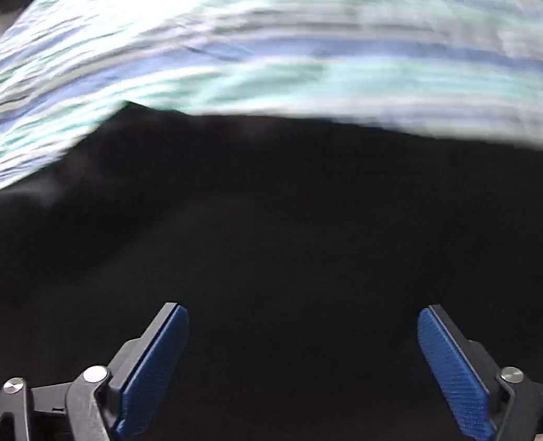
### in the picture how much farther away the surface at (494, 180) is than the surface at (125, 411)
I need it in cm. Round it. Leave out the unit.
11

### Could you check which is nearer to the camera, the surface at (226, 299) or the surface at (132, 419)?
surface at (132, 419)

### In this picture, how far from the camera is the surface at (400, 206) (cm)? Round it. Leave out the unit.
17

